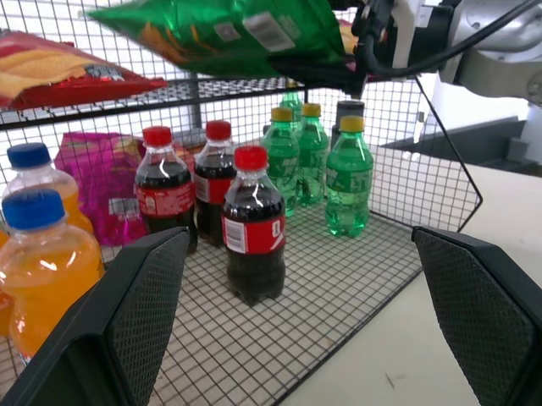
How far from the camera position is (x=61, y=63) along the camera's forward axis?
17.2cm

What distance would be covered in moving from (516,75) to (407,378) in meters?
0.252

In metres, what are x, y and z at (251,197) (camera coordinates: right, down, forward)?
(-0.017, -0.007, 0.303)

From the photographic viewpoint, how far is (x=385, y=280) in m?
0.368

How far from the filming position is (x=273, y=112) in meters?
0.459

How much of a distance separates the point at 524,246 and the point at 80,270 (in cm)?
50.6

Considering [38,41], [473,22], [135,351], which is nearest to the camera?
[135,351]

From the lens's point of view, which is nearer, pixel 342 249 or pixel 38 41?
pixel 38 41

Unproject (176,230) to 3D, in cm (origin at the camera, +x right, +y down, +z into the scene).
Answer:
(-2.7, 0.7, 9.7)

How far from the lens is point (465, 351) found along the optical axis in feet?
0.251

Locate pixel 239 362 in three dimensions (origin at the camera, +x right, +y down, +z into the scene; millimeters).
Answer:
(-26, 130, 273)

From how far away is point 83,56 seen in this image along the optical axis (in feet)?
0.618

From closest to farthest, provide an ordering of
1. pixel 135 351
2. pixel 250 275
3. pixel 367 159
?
pixel 135 351 → pixel 250 275 → pixel 367 159

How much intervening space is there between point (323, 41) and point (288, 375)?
251 millimetres

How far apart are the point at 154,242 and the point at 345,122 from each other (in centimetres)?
36.6

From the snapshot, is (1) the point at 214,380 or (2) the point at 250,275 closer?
(1) the point at 214,380

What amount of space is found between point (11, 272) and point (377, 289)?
316 millimetres

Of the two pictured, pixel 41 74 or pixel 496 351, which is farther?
pixel 41 74

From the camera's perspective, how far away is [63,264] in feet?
0.671

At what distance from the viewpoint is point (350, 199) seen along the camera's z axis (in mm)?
427

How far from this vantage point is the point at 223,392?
0.247 m

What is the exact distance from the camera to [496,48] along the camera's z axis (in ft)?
0.823

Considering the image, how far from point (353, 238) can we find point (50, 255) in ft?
1.151
